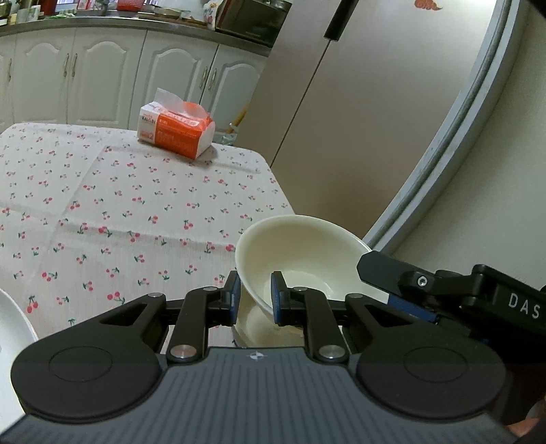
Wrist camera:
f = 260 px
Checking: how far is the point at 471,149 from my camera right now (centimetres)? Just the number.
21.3
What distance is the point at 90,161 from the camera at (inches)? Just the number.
12.0
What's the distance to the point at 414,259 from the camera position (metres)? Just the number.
0.289
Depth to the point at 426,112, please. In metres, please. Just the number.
0.337
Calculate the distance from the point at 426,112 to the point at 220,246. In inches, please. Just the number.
15.2
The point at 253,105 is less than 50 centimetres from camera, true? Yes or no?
No
